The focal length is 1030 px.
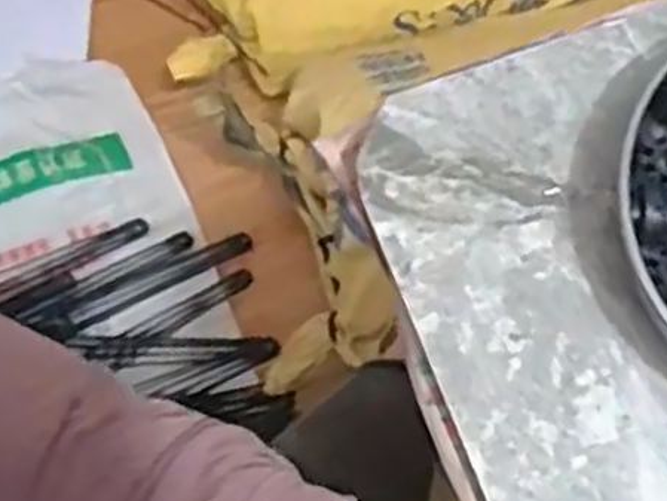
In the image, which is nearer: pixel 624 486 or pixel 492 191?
pixel 624 486

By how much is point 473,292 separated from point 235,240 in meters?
0.896

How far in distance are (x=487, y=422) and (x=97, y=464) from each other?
10.7cm

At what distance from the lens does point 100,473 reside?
0.882 ft

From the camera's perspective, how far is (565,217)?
31.8 centimetres

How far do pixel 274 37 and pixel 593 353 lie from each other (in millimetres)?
1013

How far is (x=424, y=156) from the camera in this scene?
1.097 ft

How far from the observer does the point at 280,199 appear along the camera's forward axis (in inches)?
48.61

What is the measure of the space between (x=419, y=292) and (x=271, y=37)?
0.983m

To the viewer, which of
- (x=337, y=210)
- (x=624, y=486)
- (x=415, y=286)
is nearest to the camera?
(x=624, y=486)

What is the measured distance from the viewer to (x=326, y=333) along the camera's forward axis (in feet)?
3.369

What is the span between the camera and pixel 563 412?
0.294 metres

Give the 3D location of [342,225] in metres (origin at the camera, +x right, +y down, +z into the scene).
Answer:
(0.010, -0.023, 1.000)

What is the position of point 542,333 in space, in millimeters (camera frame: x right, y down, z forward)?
(63, 25, 306)

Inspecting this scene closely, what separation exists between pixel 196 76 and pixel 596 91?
3.081ft

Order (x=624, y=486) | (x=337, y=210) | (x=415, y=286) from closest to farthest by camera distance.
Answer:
(x=624, y=486), (x=415, y=286), (x=337, y=210)

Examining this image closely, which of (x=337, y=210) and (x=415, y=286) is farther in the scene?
(x=337, y=210)

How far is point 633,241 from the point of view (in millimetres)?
295

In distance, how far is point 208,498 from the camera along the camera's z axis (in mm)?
263

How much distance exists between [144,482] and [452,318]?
102 mm

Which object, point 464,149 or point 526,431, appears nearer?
point 526,431

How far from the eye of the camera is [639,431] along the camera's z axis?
0.950 ft

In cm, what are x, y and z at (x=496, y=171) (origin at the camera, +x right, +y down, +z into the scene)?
(5.2, -2.5, 32.9)
